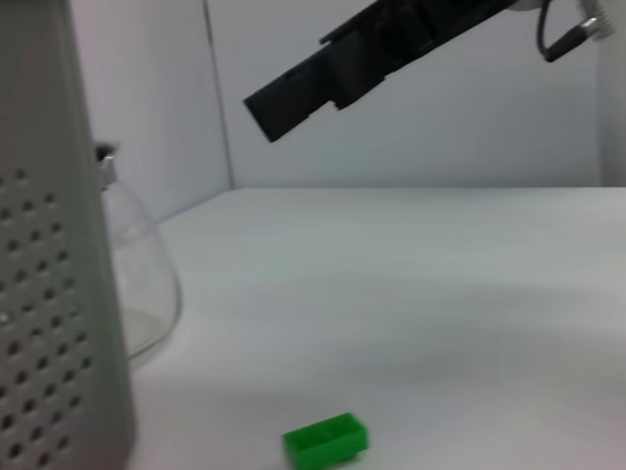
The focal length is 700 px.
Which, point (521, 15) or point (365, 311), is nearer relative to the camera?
point (365, 311)

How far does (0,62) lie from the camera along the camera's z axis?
0.210 metres

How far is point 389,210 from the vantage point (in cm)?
65.0

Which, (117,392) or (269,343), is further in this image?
(269,343)

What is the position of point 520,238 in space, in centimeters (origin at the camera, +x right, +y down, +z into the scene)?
(15.6, 0.3, 53.1)

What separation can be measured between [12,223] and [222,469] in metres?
0.131

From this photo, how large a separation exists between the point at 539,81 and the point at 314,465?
522 mm

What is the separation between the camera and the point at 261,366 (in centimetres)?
37.1

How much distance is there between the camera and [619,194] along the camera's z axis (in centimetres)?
62.2

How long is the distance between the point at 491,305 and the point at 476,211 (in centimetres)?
21.2

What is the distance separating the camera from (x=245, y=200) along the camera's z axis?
2.480ft

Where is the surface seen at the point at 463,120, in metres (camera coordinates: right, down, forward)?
(0.152, -0.116, 0.716)

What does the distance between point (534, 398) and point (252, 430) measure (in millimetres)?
125

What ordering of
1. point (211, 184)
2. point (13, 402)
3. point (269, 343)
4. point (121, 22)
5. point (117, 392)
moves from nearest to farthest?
1. point (13, 402)
2. point (117, 392)
3. point (269, 343)
4. point (121, 22)
5. point (211, 184)

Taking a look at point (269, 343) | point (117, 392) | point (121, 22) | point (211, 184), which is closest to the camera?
point (117, 392)

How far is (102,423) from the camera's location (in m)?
0.262

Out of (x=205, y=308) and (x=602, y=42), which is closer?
(x=205, y=308)

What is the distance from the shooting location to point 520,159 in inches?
27.93

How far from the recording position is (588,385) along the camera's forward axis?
319 mm

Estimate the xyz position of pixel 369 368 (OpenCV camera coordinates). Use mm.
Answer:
(28, 68, 355)

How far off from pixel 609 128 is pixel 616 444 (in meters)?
0.473

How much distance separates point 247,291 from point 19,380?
0.870ft

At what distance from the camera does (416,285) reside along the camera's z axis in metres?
0.461
